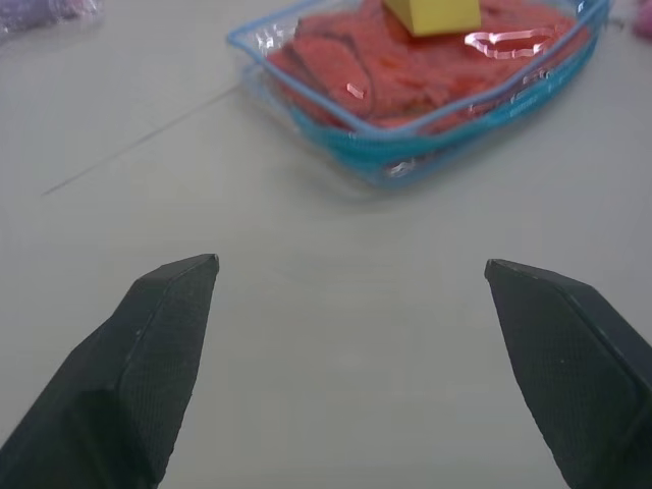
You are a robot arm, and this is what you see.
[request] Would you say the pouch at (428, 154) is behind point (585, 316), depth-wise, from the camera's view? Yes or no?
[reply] yes
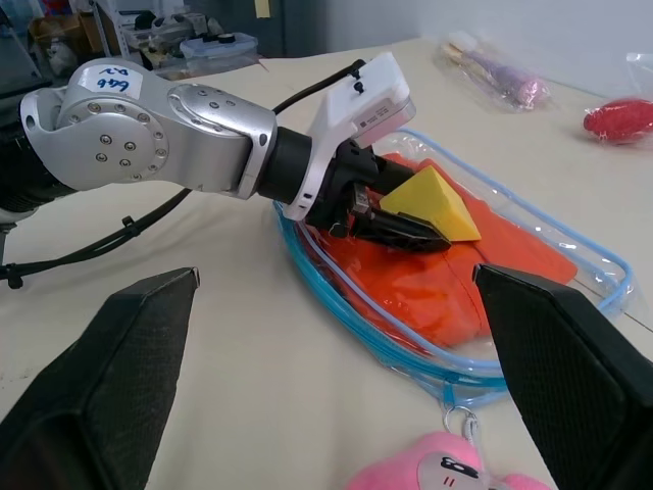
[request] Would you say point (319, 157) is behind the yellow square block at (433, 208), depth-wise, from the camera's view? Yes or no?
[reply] no
